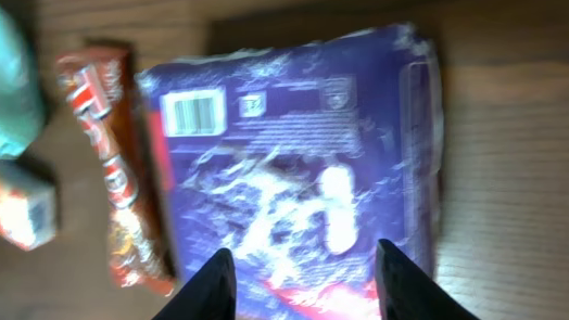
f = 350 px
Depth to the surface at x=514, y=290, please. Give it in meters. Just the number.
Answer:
0.169
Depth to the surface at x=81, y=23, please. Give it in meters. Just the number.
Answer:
0.239
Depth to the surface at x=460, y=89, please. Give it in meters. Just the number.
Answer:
0.154
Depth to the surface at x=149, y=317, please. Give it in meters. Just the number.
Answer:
0.300
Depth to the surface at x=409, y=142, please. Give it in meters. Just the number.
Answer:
0.127
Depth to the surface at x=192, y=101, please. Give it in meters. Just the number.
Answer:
0.159
